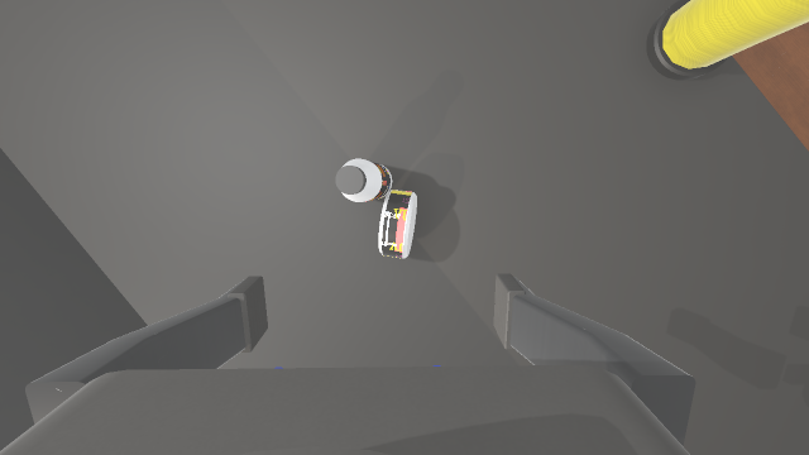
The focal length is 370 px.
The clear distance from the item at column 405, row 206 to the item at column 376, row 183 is 0.2 inches.
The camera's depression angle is 81°.
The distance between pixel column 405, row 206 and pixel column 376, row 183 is 1.8 inches.
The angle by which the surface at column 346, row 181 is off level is 0°.
